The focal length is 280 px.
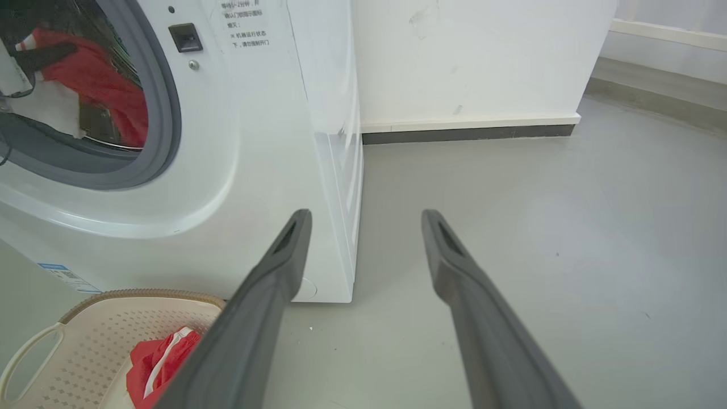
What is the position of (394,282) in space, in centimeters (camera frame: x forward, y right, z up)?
(58.4, 7.0, -17.4)

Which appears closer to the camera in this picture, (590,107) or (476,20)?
(476,20)

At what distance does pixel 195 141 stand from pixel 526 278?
0.631 m

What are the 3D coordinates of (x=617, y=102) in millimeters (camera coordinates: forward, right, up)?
(1053, 1010, 381)

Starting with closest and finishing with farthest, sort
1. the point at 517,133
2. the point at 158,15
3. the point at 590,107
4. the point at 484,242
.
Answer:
the point at 158,15 → the point at 484,242 → the point at 517,133 → the point at 590,107

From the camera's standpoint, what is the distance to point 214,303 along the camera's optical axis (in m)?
0.417

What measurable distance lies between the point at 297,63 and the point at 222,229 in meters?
0.262

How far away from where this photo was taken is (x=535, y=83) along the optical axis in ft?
2.619

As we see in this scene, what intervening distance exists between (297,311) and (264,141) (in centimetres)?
39.3

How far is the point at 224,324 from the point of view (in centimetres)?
6.4

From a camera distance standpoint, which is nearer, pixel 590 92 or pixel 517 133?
pixel 517 133

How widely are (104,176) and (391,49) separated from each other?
705 mm

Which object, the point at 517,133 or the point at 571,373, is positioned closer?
the point at 571,373

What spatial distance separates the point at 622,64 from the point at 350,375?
1.635 meters

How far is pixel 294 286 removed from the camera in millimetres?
88

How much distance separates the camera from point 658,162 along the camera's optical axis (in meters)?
0.789

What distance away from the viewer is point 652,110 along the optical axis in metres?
1.000

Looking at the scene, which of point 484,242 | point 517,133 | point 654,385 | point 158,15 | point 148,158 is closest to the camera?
point 158,15

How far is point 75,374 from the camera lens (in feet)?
1.367

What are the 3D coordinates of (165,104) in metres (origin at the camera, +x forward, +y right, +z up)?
(0.280, -0.200, 0.097)

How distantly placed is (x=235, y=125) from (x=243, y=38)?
8.7cm

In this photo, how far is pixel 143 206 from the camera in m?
0.394

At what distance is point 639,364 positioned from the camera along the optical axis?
431mm
